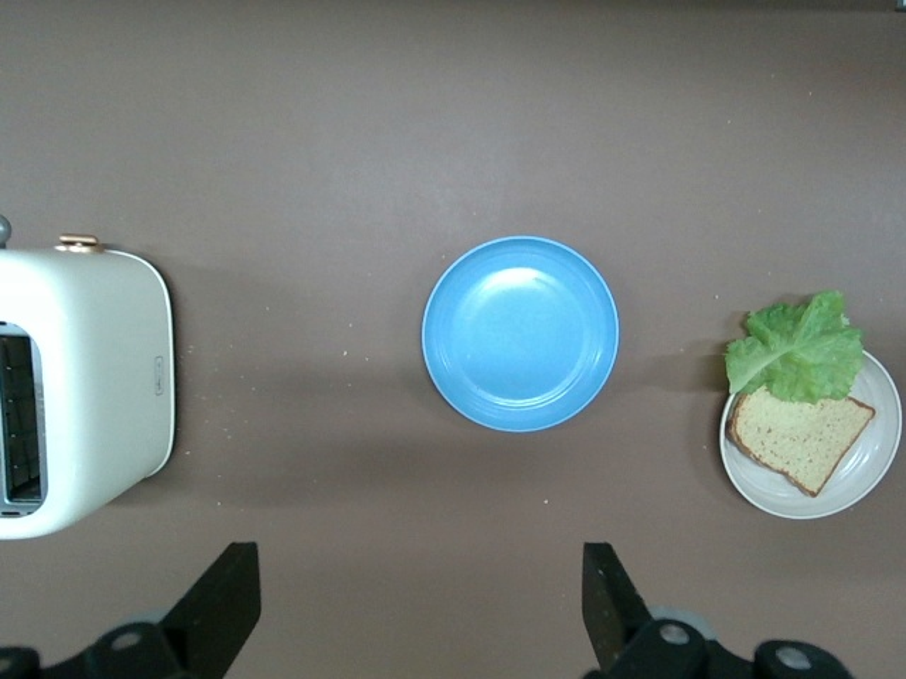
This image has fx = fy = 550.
**To keep clear of the toaster, which way should the gripper head, left or right, from the camera's view?**
right

**If a tool sits on the right side of the toaster in the camera's view and pushes it sideways, will the toaster move away from the gripper?**
yes

